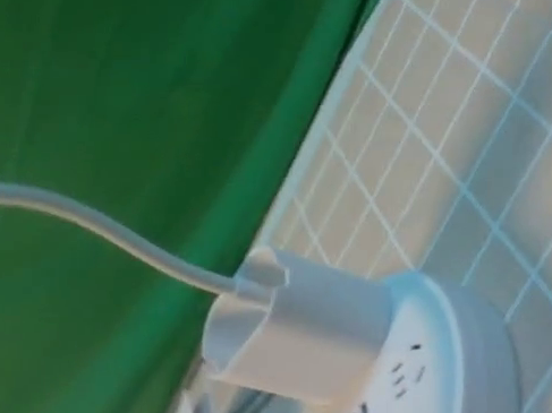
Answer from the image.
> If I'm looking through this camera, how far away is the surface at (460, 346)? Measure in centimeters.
Maybe 37.6 cm.
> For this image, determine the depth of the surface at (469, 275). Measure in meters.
That's 0.434 m.
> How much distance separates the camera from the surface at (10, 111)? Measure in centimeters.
That's 60.8 cm.
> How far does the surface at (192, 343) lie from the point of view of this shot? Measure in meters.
It's roughly 0.684 m from the lens.
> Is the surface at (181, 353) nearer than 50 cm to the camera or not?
no
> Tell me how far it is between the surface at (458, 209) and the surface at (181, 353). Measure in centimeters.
About 28.8 cm.
